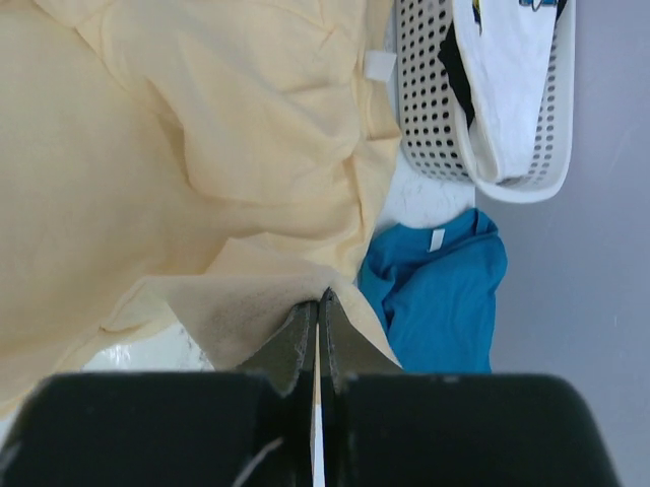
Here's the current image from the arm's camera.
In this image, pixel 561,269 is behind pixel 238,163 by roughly 198 mm.
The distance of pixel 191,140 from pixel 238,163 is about 37 mm.
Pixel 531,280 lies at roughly 517 mm from the camera.
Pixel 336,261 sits 355 mm from the camera.
